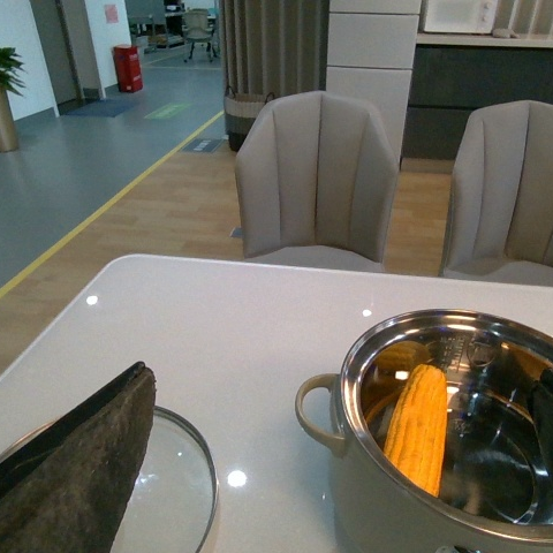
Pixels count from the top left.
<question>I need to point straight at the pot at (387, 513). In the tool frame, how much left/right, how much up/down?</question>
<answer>57 mm to the right; 243 mm down</answer>
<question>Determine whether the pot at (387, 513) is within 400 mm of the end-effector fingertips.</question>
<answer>Yes</answer>
